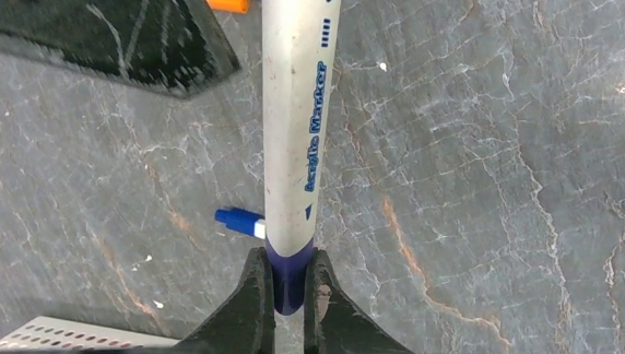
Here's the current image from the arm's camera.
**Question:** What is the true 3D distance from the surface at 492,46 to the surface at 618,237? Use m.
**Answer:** 0.122

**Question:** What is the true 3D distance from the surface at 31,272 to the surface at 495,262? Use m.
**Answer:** 0.447

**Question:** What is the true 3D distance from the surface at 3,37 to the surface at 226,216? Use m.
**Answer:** 0.265

